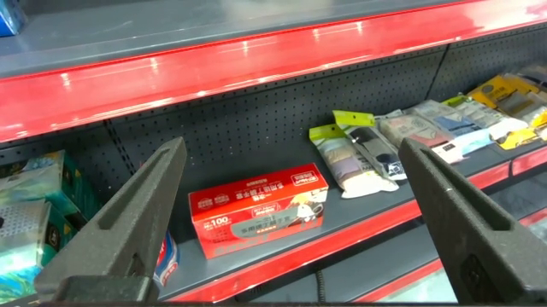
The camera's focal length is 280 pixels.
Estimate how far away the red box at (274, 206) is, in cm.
48.9
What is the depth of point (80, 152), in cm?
56.7
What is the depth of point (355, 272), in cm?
91.2
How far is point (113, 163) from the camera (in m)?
0.613
